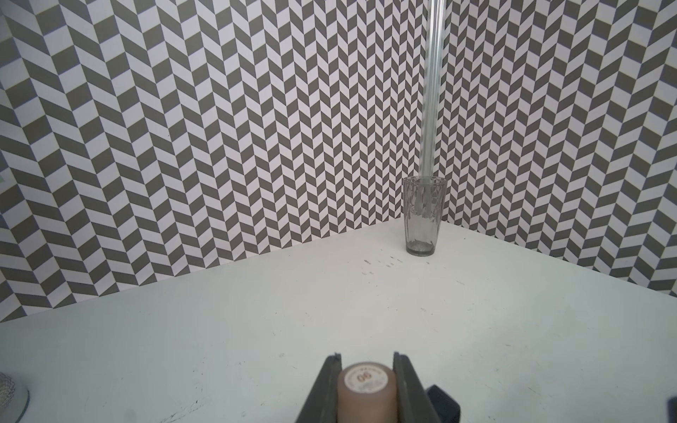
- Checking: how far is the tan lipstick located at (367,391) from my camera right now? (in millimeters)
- 71 millimeters
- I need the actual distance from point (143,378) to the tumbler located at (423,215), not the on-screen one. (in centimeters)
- 42.6 centimeters
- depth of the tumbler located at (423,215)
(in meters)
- 0.438 meters
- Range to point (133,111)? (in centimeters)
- 36.2 centimeters
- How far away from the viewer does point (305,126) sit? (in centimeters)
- 50.2 centimeters
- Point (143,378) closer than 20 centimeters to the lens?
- no
